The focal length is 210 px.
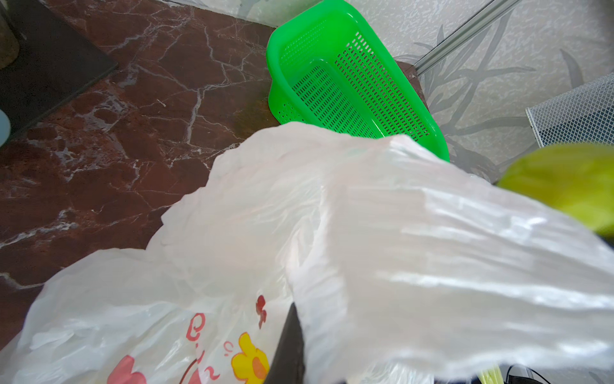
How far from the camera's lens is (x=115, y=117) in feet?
0.83

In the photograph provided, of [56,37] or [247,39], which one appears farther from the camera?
[247,39]

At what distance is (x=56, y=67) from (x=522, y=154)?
92.1 cm

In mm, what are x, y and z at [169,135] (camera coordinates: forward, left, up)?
(279, 176, 67)

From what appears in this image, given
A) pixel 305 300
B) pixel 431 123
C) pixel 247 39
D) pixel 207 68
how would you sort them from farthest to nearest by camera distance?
pixel 431 123 > pixel 247 39 > pixel 207 68 > pixel 305 300

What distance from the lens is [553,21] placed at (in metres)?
0.50

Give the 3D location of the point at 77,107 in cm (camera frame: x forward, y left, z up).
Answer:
(23.8, 25.2, 8.7)

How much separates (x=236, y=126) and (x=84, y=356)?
276mm

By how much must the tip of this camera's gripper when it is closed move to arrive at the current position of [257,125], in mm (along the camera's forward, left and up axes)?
(254, 78, 149)

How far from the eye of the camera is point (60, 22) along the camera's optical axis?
244mm

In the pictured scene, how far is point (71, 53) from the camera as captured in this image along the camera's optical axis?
0.24 meters

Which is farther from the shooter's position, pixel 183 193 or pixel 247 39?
pixel 247 39

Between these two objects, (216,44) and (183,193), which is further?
(216,44)

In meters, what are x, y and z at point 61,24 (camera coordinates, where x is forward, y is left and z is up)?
(0.245, 0.279, 0.178)

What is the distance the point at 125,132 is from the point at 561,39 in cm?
88.2

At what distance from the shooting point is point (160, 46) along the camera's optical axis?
298mm

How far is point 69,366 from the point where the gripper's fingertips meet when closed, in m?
0.21

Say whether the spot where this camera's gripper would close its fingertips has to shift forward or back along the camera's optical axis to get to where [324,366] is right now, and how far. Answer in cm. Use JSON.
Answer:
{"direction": "back", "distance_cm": 3.5}

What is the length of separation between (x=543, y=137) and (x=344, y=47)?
0.46m

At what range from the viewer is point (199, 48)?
1.074 ft

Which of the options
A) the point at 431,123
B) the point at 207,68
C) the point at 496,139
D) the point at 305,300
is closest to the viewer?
the point at 305,300

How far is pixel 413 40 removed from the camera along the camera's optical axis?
2.029 ft

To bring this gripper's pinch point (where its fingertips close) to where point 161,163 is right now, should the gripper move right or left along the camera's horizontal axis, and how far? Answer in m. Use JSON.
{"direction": "left", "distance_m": 0.179}

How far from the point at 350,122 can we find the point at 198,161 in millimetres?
311

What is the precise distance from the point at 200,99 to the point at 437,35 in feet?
2.29

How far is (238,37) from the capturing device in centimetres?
36.8

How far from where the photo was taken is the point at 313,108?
0.42 meters
